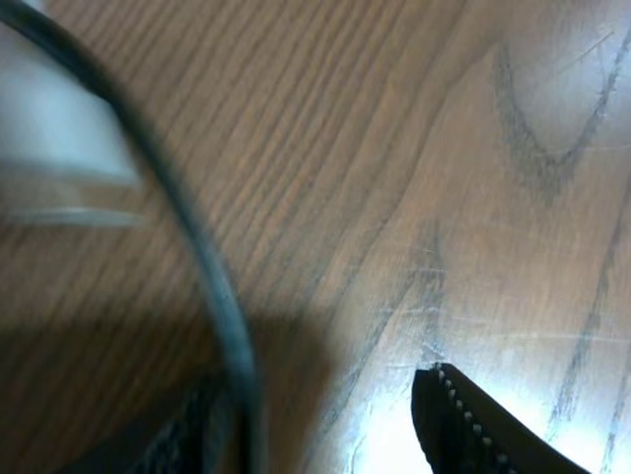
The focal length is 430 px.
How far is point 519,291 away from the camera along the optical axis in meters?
0.141

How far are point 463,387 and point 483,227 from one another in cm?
7.5

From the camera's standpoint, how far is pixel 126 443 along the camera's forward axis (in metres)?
0.062

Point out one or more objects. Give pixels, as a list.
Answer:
- black cable [220,296]

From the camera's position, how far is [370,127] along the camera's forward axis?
0.144 meters

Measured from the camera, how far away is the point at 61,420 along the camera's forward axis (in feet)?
0.345

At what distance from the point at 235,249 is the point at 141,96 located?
55mm

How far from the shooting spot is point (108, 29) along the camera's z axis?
0.132 metres

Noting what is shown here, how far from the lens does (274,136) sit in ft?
0.444

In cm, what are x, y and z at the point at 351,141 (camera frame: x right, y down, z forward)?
(1.2, -3.1, 14.1)

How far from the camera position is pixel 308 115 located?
14.0 cm

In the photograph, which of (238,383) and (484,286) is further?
(484,286)

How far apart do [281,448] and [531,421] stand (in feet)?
0.256

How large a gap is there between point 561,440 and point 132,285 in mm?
137

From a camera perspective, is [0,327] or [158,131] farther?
[158,131]

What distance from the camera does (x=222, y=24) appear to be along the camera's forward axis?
0.141 m

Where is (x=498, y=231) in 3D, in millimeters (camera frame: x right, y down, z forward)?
(63, -2, 144)
